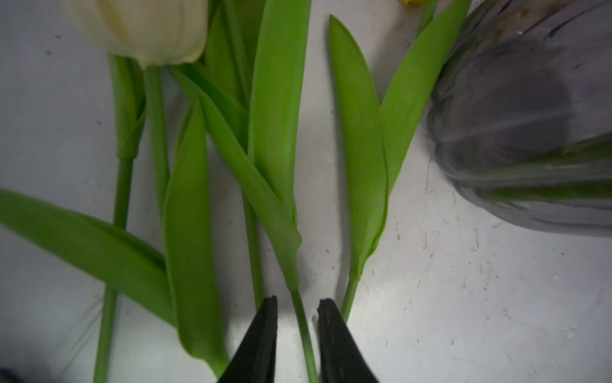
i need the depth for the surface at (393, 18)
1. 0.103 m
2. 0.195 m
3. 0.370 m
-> 1
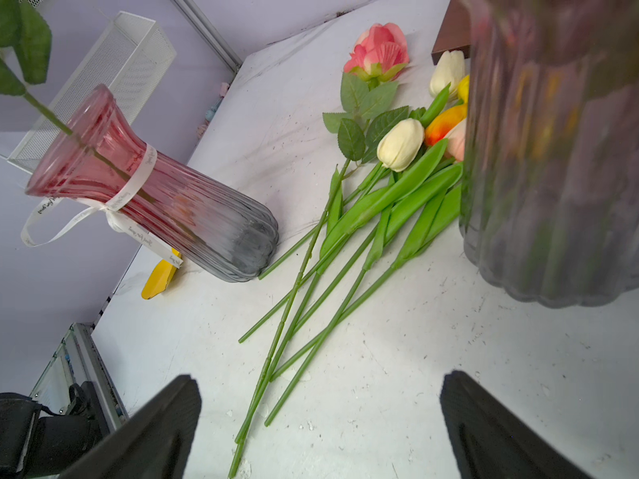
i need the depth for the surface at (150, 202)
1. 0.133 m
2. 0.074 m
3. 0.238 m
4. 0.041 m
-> 3
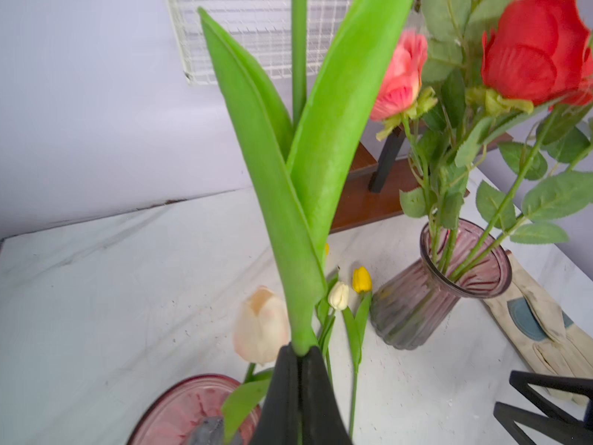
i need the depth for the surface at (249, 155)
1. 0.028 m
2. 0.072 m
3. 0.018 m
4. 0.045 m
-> 2
